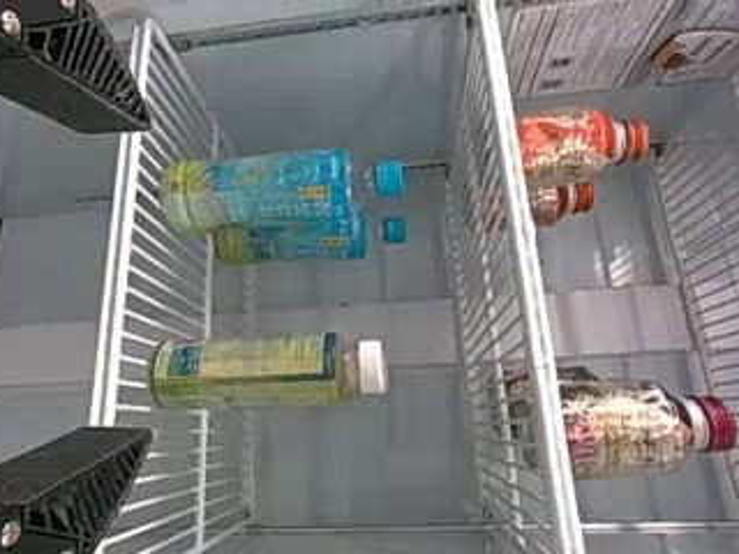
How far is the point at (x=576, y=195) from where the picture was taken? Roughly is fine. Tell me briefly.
From the viewpoint of this photo, the point at (x=576, y=195) is 55 cm away.

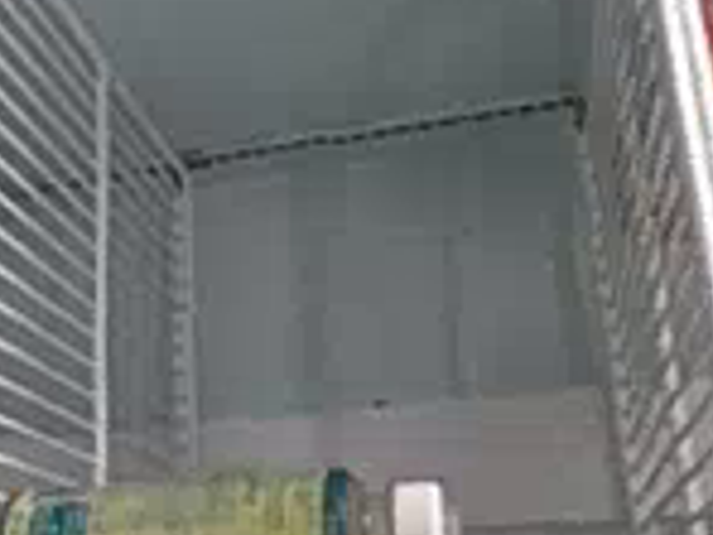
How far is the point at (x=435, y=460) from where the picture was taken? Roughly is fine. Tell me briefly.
From the viewpoint of this photo, the point at (x=435, y=460) is 68 cm away.

